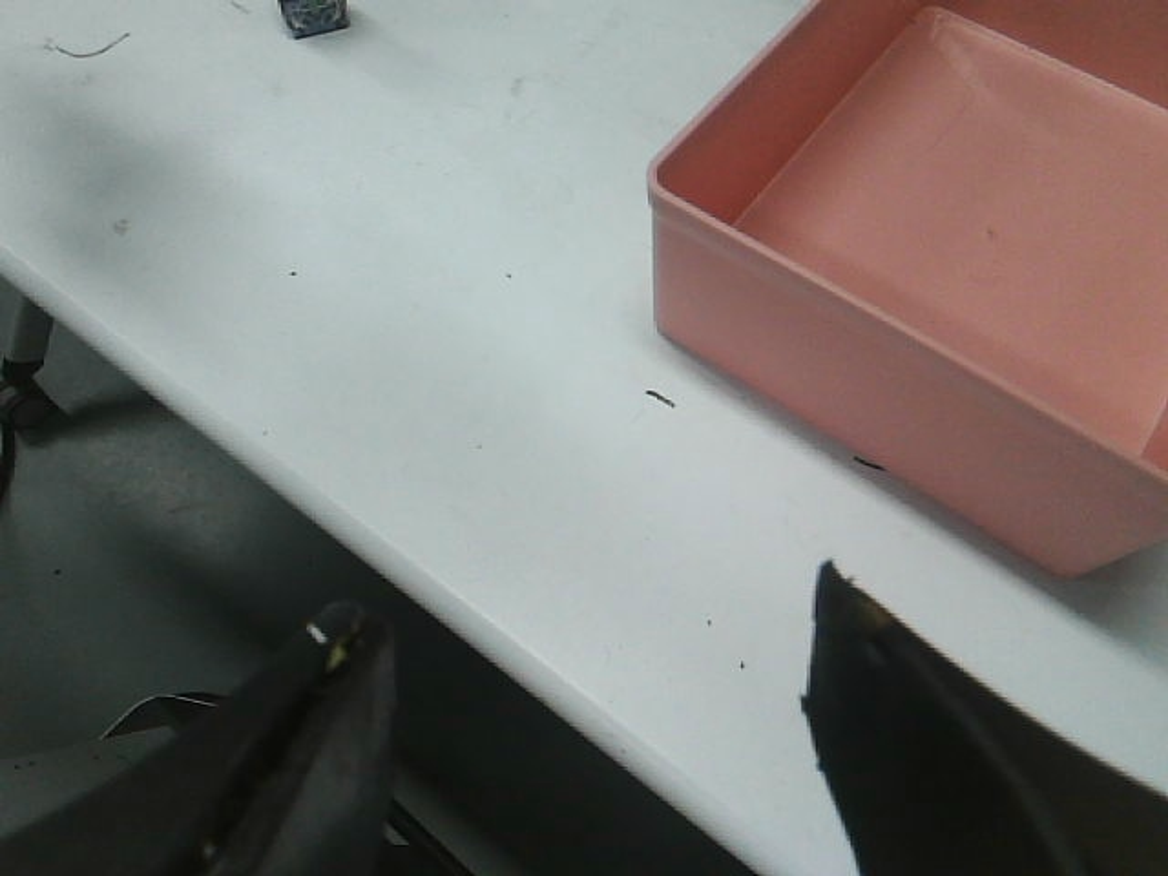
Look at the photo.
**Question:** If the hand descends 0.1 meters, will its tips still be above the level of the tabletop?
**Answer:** yes

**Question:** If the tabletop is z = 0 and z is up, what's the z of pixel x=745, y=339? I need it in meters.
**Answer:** Its height is 0.040 meters.

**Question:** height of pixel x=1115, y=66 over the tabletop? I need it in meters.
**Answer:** Its height is 0.019 meters.

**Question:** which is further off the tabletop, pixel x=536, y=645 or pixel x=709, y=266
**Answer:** Pixel x=709, y=266 is higher.

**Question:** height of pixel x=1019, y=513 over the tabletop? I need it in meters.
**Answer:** Its height is 0.034 meters.

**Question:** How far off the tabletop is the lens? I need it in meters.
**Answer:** It's 0.363 meters up.

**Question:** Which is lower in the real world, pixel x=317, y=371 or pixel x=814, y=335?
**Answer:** It's pixel x=317, y=371.

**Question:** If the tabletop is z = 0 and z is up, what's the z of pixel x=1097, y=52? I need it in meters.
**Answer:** Its height is 0.022 meters.

